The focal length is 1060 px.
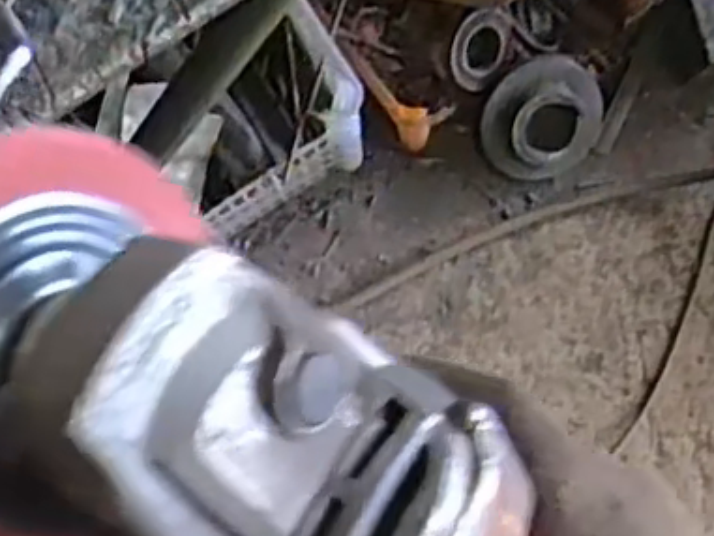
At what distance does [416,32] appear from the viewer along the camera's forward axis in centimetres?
113.2

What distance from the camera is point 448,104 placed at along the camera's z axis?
3.796 ft

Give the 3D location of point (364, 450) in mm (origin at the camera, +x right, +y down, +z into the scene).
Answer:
(1, 35, 203)

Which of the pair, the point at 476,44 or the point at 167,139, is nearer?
the point at 167,139

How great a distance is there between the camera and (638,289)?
3.940 feet

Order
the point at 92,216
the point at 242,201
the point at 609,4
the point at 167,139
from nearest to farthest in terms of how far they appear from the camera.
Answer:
the point at 92,216
the point at 167,139
the point at 242,201
the point at 609,4

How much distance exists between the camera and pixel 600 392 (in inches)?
46.80

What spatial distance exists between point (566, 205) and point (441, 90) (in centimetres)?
19.7

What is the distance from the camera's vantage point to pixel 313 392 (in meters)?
0.195

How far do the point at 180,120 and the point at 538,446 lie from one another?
0.402 m

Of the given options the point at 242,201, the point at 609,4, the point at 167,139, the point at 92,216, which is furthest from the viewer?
the point at 609,4

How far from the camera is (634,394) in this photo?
1.193m

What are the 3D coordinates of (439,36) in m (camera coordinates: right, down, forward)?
(0.087, -0.245, 1.132)

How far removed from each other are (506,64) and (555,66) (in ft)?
0.173

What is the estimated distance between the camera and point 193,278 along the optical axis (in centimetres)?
19.3

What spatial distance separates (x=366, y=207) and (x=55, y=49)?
89.9 centimetres

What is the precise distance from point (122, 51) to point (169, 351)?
0.537 feet

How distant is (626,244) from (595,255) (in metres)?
0.038

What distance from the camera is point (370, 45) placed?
3.680ft

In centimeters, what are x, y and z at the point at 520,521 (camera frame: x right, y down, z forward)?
(3.5, 5.4, 22.3)

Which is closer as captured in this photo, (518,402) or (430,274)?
(518,402)

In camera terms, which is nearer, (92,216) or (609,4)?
(92,216)

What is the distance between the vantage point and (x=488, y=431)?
0.209 m
